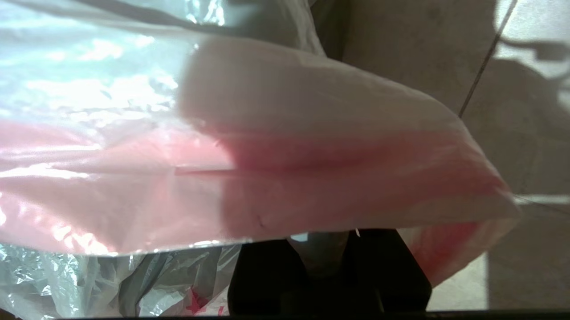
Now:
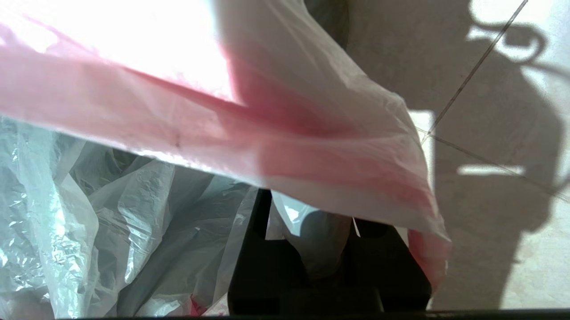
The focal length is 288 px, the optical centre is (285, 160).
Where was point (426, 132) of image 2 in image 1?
hidden
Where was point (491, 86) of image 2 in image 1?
[484, 123]
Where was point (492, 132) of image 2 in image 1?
[497, 165]
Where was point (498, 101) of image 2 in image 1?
[494, 135]
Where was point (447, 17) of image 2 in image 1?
[427, 69]
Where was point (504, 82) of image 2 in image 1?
[495, 118]
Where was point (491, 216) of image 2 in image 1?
[519, 247]
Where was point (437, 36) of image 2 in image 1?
[422, 86]
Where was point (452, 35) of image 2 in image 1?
[435, 84]
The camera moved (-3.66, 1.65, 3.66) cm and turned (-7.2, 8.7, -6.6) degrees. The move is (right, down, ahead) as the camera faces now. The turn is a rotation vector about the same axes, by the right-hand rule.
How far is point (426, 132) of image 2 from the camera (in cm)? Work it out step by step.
Match in image 1: hidden, so can't triangulate
Estimated depth ≈ 30.8 cm
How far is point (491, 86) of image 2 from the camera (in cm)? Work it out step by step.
Match in image 1: (484, 123)
Lens distortion: small
Without the rotation = (484, 123) rotated by (7.2, -8.7, 6.6) degrees = (433, 110)
Parallax in x = 433 - 491 = -58 px
Pixels from centre = 433 - 285 = 148 px
Depth = (focal length * move right - pixels from centre * move ahead) / parallax = (288 * (-3.66) - 148 * 3.66) / (-58) = (-1054.08 - 541.68) / (-58) = -1595.76 / (-58) = 27.5 cm
